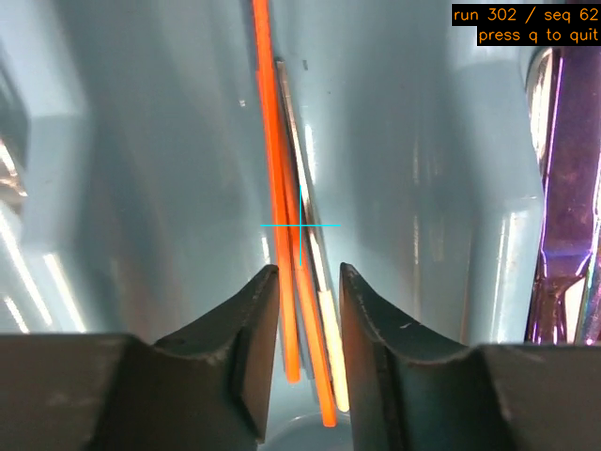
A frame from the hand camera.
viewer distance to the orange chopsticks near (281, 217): 6.1in
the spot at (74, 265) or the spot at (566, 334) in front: The spot at (74, 265)
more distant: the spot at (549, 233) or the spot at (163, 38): The spot at (549, 233)
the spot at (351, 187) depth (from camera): 6.1in
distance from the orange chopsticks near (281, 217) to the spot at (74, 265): 3.1in
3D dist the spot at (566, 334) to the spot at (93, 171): 8.4in
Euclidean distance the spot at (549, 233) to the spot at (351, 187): 3.4in
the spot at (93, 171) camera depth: 4.3in
